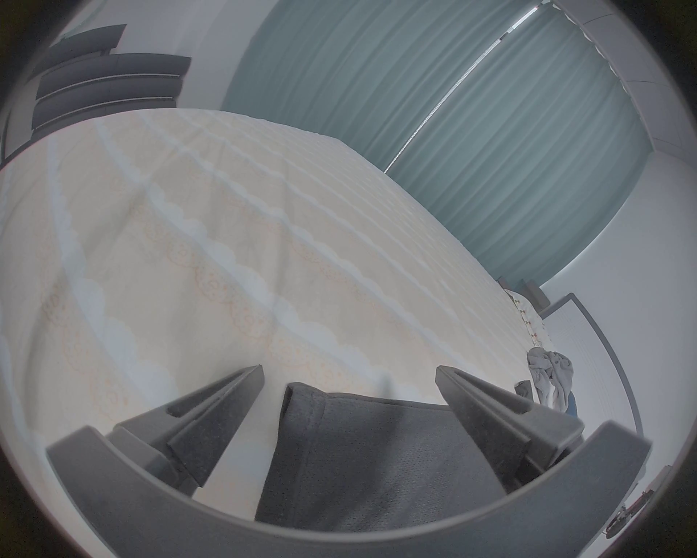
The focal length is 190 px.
**So how far away from us is the spot at (372, 251) in this picture? Answer in a sentence.**
It's 23.4 cm away.

**Compute the depth of the spot at (447, 373) in camera coordinates. Tell me briefly.**
Around 8.2 cm.

**Say which is more distant from the camera: the spot at (311, 441) or the spot at (469, 227). Answer in a sentence.**
The spot at (469, 227) is further away.

**I'm checking: the spot at (259, 424) further than 5 cm from the camera? Write 1 for yes and 0 for no.**
1

